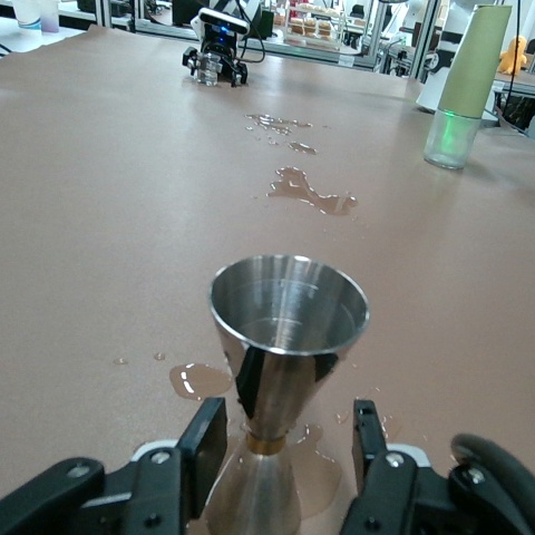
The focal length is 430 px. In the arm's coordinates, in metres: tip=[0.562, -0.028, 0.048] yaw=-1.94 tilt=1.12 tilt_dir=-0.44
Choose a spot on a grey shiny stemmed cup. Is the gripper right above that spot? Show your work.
Grey shiny stemmed cup: pixel (284, 334)
Spot straight below the gripper: (288, 435)
Offset right in the picture ≈ -0.007 m
Offset up in the picture ≈ 0.006 m
Picture right, in the arm's axes = (cos(yaw), sin(yaw)) = (cos(-1.94), sin(-1.94)) = (-0.361, -0.933)
Picture up, in the arm's axes = (-sin(yaw), cos(yaw)) = (0.933, -0.361)
Move = offset right × picture right + offset up × picture up = -0.007 × (-0.361, -0.933) + 0.006 × (0.933, -0.361) = (0.008, 0.004) m
New position = tip + move = (0.562, -0.028) + (0.008, 0.004) = (0.570, -0.024) m
Length of the move = √(0.008² + 0.004²) = 0.009 m
Lined up (within 0.02 m)? 0.009 < 0.02, so yes
